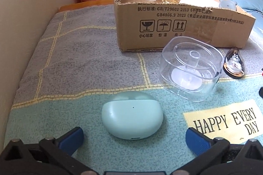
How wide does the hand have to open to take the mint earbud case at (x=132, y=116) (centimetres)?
6.0cm
